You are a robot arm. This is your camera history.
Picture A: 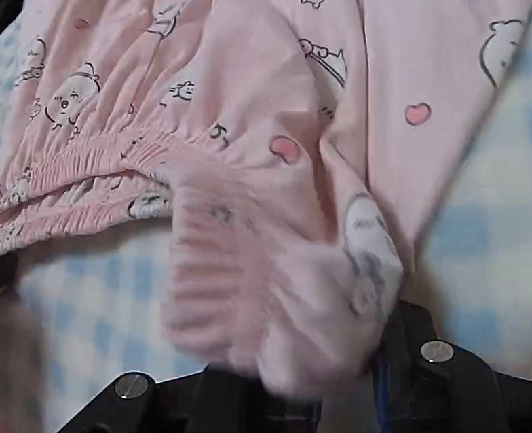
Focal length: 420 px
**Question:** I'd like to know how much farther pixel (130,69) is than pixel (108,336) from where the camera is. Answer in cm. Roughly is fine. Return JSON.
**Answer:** {"value_cm": 3}

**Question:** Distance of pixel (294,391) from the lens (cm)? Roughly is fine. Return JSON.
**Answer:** {"value_cm": 7}

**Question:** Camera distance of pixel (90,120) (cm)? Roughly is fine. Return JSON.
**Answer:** {"value_cm": 18}

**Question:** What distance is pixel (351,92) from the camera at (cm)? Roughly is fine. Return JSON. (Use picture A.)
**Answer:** {"value_cm": 13}

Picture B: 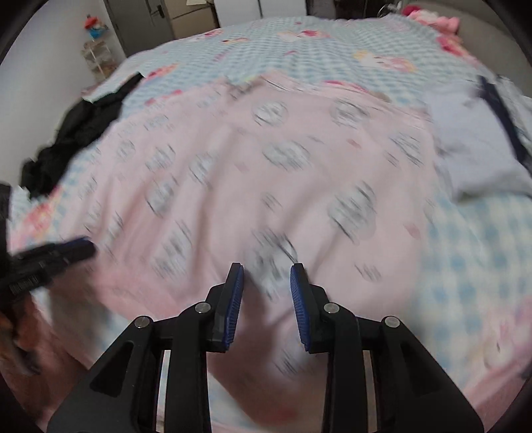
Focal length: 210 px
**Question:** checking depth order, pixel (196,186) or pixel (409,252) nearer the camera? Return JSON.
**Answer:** {"value": "pixel (409,252)"}

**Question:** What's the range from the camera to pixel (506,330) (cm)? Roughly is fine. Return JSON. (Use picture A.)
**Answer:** {"value_cm": 9}

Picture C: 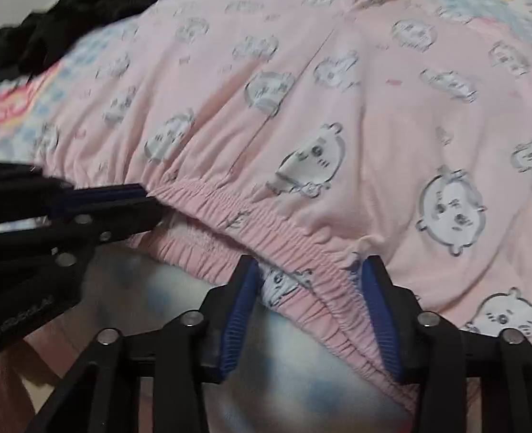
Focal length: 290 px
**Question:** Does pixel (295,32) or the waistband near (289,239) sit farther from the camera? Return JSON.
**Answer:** {"value": "pixel (295,32)"}

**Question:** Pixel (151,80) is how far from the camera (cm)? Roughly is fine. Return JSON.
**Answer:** {"value_cm": 21}

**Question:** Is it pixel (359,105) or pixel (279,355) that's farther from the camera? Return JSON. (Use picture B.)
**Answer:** {"value": "pixel (359,105)"}

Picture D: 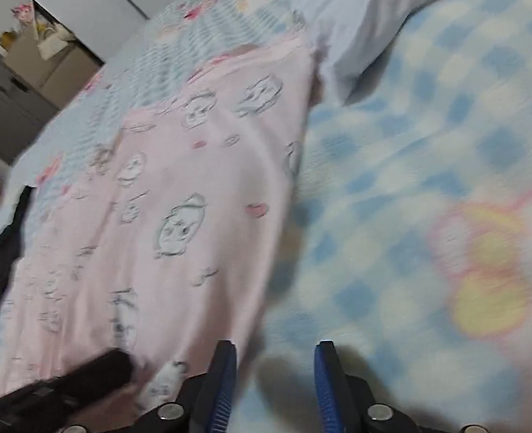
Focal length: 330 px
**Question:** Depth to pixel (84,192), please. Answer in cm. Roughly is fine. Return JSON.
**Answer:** {"value_cm": 38}

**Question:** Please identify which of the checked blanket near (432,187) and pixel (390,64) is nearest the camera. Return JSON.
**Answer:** {"value": "checked blanket near (432,187)"}

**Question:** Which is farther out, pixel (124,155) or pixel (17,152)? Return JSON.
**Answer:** {"value": "pixel (17,152)"}

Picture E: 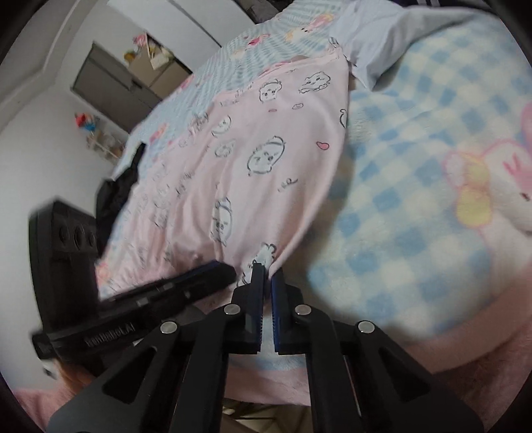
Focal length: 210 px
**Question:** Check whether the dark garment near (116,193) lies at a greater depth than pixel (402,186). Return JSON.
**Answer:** {"value": true}

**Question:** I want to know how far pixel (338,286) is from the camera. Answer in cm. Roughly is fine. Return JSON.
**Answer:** {"value_cm": 10}

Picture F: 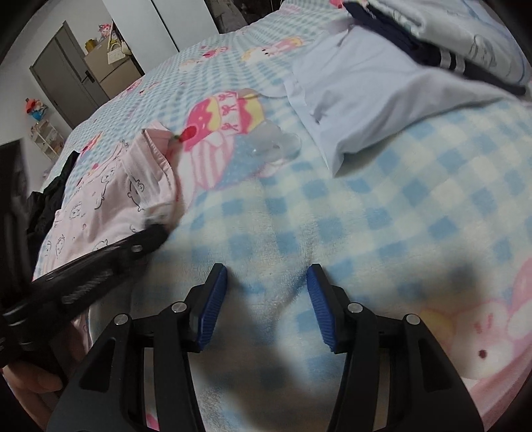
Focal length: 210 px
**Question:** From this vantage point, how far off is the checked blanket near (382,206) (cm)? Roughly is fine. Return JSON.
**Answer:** {"value_cm": 11}

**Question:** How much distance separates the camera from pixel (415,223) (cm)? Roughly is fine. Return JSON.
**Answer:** {"value_cm": 9}

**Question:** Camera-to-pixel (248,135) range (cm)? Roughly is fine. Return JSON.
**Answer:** {"value_cm": 17}

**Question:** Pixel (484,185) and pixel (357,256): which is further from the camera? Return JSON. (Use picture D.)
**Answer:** {"value": "pixel (357,256)"}

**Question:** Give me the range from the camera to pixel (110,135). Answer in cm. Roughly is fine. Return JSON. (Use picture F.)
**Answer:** {"value_cm": 43}

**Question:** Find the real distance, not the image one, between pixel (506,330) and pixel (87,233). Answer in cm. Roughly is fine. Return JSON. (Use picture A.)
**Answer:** {"value_cm": 15}

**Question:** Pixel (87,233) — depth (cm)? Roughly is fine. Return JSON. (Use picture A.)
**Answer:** {"value_cm": 16}

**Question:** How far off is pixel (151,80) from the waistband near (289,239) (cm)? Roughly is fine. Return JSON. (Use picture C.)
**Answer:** {"value_cm": 18}

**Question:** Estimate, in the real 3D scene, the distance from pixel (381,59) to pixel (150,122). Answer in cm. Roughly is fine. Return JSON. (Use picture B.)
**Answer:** {"value_cm": 51}

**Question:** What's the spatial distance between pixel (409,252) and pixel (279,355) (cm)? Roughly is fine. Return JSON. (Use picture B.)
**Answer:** {"value_cm": 11}

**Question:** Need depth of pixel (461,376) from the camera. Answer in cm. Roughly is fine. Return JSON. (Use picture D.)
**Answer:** {"value_cm": 8}

